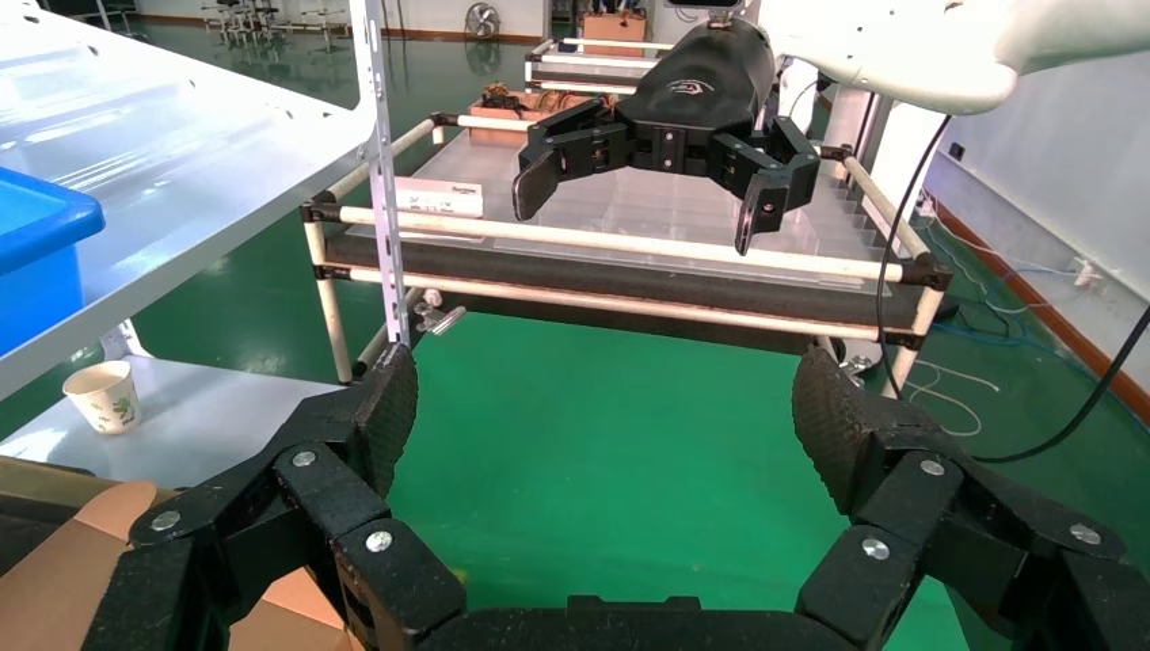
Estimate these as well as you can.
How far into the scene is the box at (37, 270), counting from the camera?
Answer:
0.296 meters
